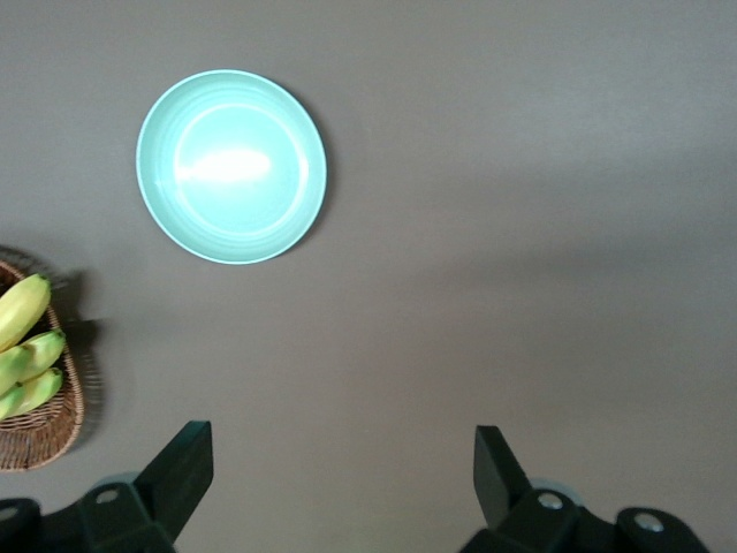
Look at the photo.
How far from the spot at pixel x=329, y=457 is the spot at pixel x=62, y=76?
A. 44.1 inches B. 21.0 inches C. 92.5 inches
B
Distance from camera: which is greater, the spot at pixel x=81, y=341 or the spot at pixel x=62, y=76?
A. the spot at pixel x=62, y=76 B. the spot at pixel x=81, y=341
B
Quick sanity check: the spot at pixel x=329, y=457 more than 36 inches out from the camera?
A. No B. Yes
A
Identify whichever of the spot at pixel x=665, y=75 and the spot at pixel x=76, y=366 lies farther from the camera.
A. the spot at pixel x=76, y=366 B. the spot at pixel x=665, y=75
A
